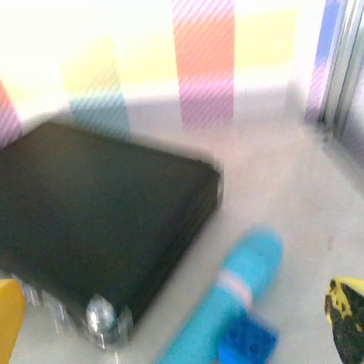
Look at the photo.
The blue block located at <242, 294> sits 17 cm from the gripper's fingertips.
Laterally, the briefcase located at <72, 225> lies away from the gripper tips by 9 cm left.
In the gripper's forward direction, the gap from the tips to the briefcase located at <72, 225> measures 17 cm.
